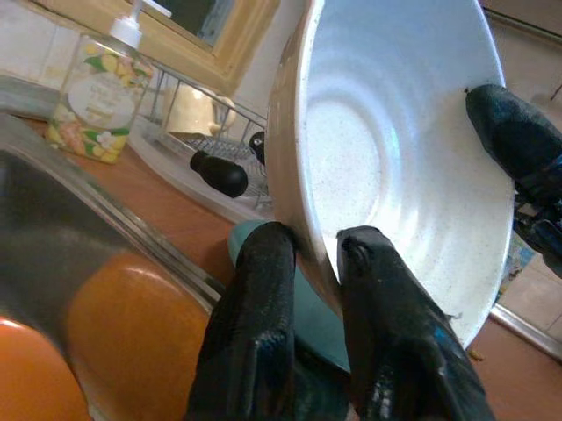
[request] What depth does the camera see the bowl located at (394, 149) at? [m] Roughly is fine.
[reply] Roughly 0.19 m.
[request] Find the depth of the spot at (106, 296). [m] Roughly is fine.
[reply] 0.30 m or so.
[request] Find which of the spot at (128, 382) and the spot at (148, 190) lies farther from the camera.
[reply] I think the spot at (148, 190).
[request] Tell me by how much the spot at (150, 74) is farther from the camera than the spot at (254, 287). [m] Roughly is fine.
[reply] The gap is 0.33 m.
